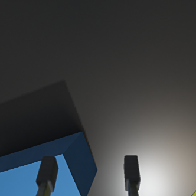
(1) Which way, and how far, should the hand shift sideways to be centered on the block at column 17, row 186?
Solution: 0.097 meters left.
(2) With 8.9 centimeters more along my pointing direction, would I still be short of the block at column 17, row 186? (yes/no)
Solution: No.
